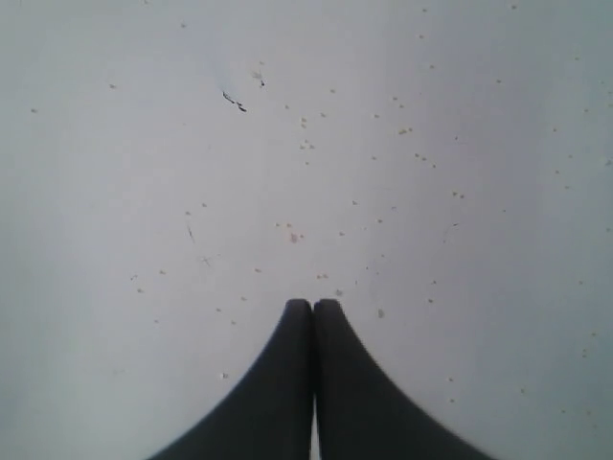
- Estimate the distance from the camera to pixel (47,397). (Unit: m) Digits only.
= 0.237
- Determine whether pixel (433,372) is positioned at a distance of less than 0.62 m from the camera. Yes or no?
= Yes.
- Depth reading at pixel (63,84) in m? Digits only.
= 0.229
- Find out if pixel (386,103) is farther than 0.1 m from the camera
Yes or no?
= Yes.
- Camera distance of pixel (475,251) in m? Digits only.
= 0.250
